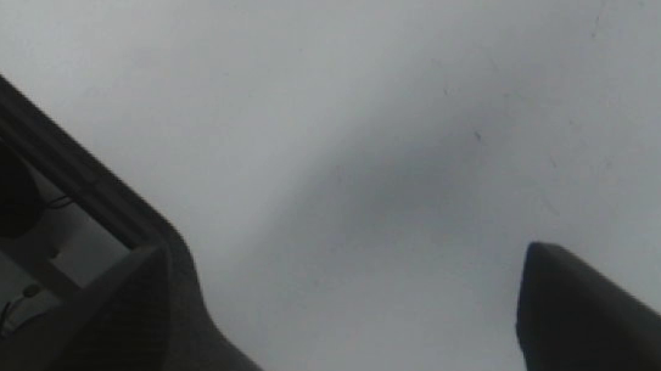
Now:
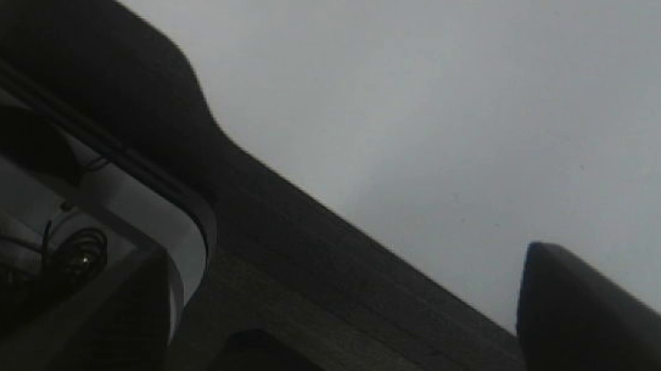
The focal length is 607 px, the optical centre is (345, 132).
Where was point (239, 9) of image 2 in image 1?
[273, 212]
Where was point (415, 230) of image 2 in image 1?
out of view
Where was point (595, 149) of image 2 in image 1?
out of view
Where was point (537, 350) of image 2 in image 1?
on the gripper
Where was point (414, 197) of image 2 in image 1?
out of view
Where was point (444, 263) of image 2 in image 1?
out of view
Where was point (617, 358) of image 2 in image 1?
on the gripper
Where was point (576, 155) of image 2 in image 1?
out of view
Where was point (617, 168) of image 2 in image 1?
out of view
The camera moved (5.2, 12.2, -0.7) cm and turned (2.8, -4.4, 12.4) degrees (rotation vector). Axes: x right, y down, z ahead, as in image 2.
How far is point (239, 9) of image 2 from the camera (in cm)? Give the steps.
Match in image 1: (273, 212)
Lens distortion: small
Corrected for the turn = (273, 212) rotated by (-2.8, 4.4, -12.4) degrees = (341, 250)
Disparity in y = 250 - 9 = 241 px
Pixels from centre = 250 - 132 = 118 px
Depth = (focal length · move down - pixels from centre · move ahead) / disparity = (607 · 12.2 - 118 · (-0.7)) / 241 = (7405.4 - (-82.6)) / 241 = 7488 / 241 = 31.1 cm
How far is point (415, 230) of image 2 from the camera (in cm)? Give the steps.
Match in image 1: out of view, so can't triangulate
Depth ≈ 31.9 cm
